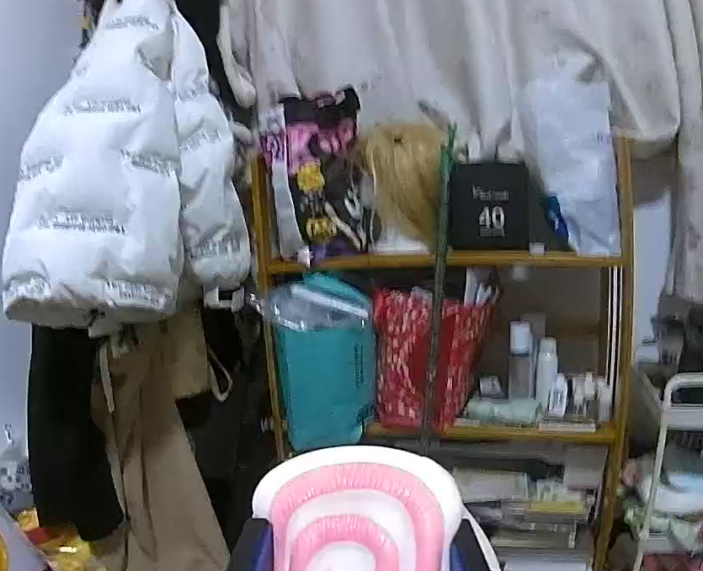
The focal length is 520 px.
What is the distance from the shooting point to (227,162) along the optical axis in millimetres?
902

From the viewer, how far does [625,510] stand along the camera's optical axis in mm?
757

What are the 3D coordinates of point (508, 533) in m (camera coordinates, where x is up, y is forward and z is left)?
(-0.495, 0.939, -0.325)

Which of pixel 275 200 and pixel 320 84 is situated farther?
pixel 320 84

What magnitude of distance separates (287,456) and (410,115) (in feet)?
2.55

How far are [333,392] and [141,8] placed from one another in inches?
32.94

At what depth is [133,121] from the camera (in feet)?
2.47

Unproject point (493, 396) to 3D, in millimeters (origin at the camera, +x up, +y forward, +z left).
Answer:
(-219, 1015, -291)

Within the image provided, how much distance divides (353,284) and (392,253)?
0.10 metres

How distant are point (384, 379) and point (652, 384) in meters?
0.49

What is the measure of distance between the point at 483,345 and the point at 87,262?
0.75m

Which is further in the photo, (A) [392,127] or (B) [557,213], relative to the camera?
(A) [392,127]

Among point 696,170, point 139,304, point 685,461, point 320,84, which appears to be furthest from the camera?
point 320,84

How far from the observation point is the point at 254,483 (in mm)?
1075

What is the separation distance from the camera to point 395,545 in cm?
10.1

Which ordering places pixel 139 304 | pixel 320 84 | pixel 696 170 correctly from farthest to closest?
pixel 320 84, pixel 696 170, pixel 139 304

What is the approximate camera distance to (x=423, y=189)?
94.3 cm

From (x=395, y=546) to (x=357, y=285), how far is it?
0.89 m

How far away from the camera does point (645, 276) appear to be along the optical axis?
104.3cm

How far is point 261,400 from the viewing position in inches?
43.98

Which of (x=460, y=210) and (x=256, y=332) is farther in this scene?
(x=256, y=332)

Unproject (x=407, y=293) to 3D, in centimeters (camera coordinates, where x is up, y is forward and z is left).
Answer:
(-1.4, 94.0, -10.2)

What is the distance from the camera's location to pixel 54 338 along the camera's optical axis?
0.86 m
